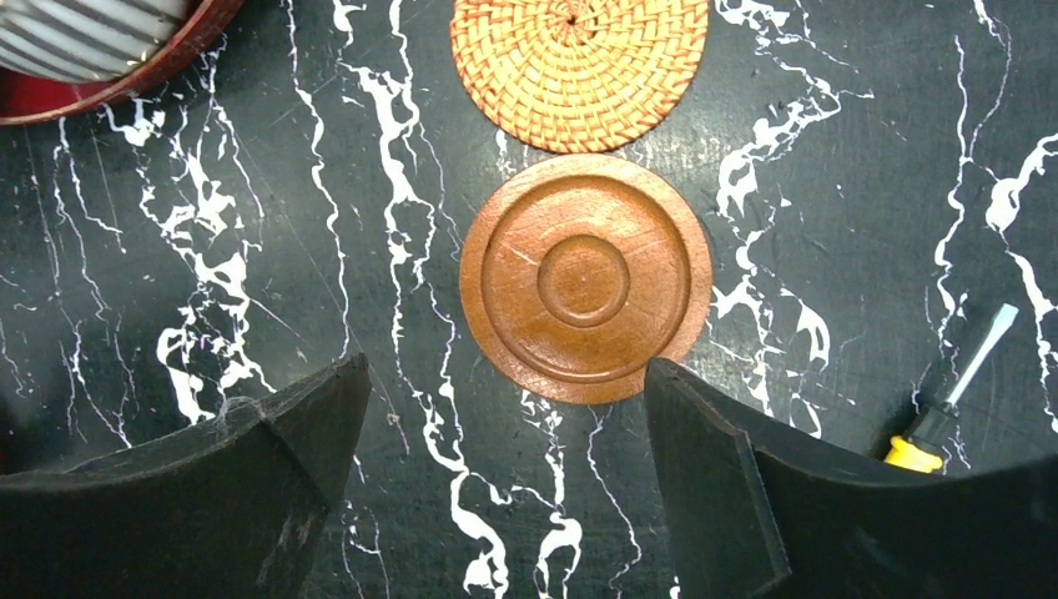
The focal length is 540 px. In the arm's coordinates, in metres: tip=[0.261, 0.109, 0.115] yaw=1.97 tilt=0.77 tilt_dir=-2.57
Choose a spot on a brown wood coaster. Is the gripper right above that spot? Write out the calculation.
Brown wood coaster: pixel (585, 267)
Going straight down, the gripper lands at: (544, 320)
Offset right in the picture ≈ 0.019 m
Offset up in the picture ≈ 0.024 m
Picture right, in the arm's axes = (cos(yaw), sin(yaw)) = (cos(1.97), sin(1.97)) = (-0.389, 0.921)
Picture up, in the arm's axes = (-sin(yaw), cos(yaw)) = (-0.921, -0.389)
Move = offset right × picture right + offset up × picture up = 0.019 × (-0.389, 0.921) + 0.024 × (-0.921, -0.389) = (-0.029, 0.008) m
Goal = tip + move = (0.261, 0.109) + (-0.029, 0.008) = (0.232, 0.117) m
Distance to move = √((-0.029)² + 0.008²) = 0.030 m
Lined up (within 0.02 m)? 0.030 ≥ 0.02, so no
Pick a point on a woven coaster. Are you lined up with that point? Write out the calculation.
Woven coaster: pixel (574, 68)
Going straight down, the gripper lands at: (544, 320)
Offset right in the picture ≈ 0.013 m
Offset up in the picture ≈ 0.108 m
Picture right, in the arm's axes = (cos(yaw), sin(yaw)) = (cos(1.97), sin(1.97)) = (-0.389, 0.921)
Picture up, in the arm's axes = (-sin(yaw), cos(yaw)) = (-0.921, -0.389)
Move = offset right × picture right + offset up × picture up = 0.013 × (-0.389, 0.921) + 0.108 × (-0.921, -0.389) = (-0.105, -0.030) m
Goal = tip + move = (0.261, 0.109) + (-0.105, -0.030) = (0.156, 0.079) m
Distance to move = √((-0.105)² + (-0.030)²) = 0.109 m
Lined up (within 0.02 m)? 0.109 ≥ 0.02, so no
